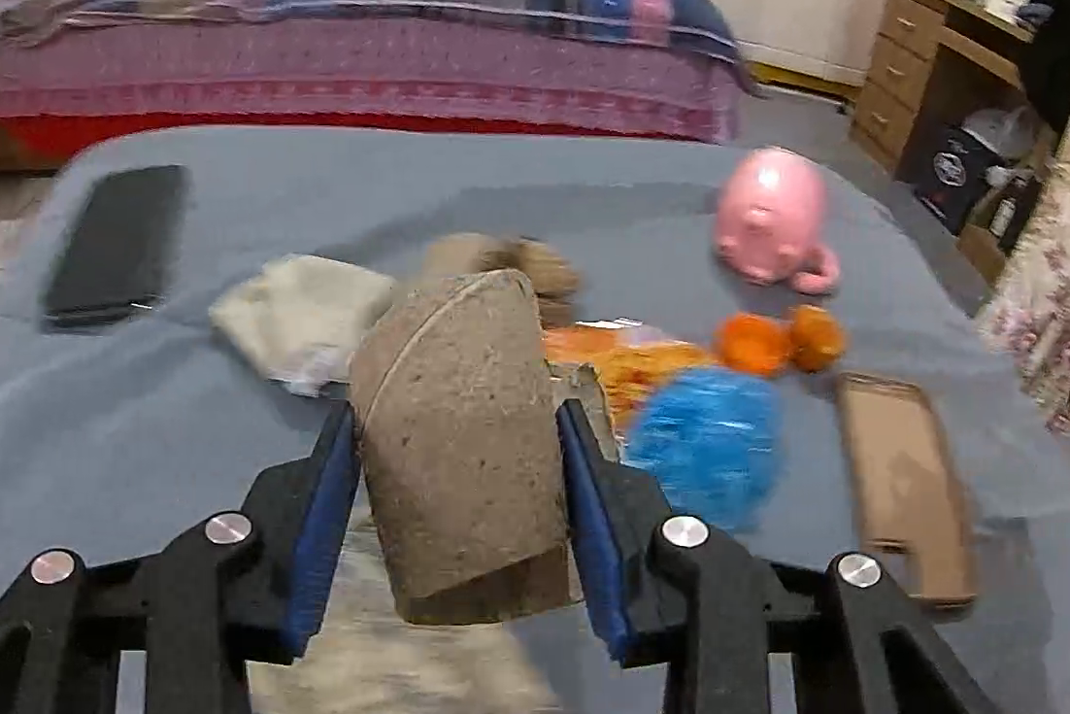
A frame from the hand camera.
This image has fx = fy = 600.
Between the squashed brown cardboard tube and the black phone, which is tinier in actual size?
squashed brown cardboard tube
To move the tan phone case at (906, 497) onto the spot where the beige mask at (309, 323) is, which way and how far in camera left/right, up/down and forward/back? Report lengths in inches.
left: 12.0, up: 3.6 and forward: 2.3
If the robot picked up the squashed brown cardboard tube, which way would it have to carry it in the image to reach the black phone, down or up?
up
Along the horizontal axis of the image, is the beige mask left or right of the black phone?
right
Judging by the photo, is the squashed brown cardboard tube more to the left or more to the right than the black phone?
right
